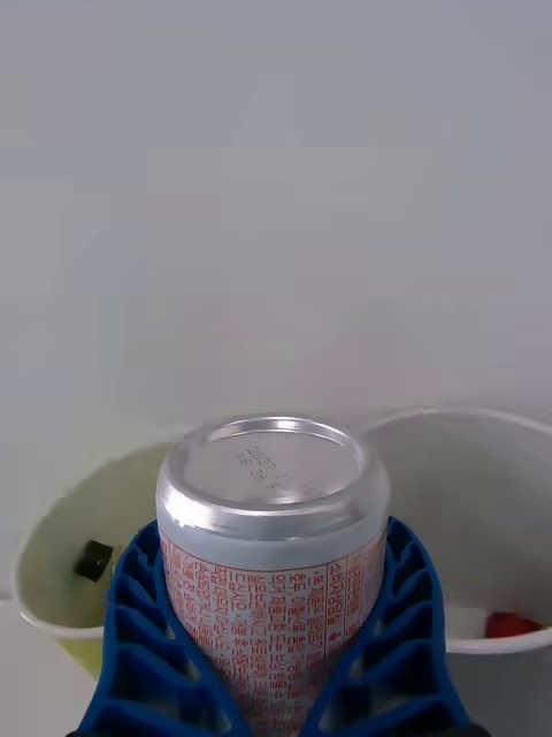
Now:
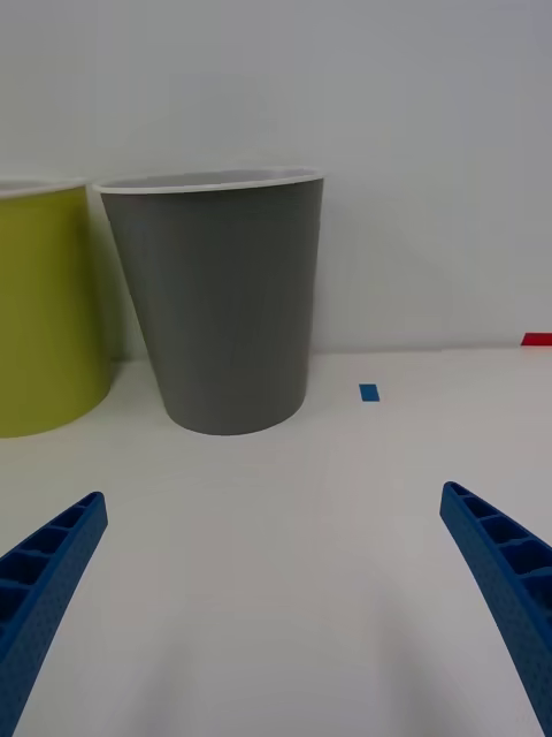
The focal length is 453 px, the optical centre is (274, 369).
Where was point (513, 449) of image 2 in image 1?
out of view
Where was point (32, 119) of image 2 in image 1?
[186, 383]
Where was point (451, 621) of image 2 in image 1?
out of view
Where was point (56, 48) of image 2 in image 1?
[210, 315]
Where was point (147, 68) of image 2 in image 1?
[319, 319]
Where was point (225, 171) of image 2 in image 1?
[422, 413]
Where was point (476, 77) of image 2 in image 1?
out of view
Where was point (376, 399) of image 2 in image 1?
out of view
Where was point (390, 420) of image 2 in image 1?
out of view
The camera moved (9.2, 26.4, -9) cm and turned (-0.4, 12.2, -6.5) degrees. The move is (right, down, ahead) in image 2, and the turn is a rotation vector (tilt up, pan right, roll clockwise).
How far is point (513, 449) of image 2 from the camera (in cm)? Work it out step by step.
In image 1: out of view, so can't triangulate
Estimated depth ≈ 40.2 cm
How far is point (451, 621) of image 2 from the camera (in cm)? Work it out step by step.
In image 1: out of view, so can't triangulate
Estimated depth ≈ 26.3 cm
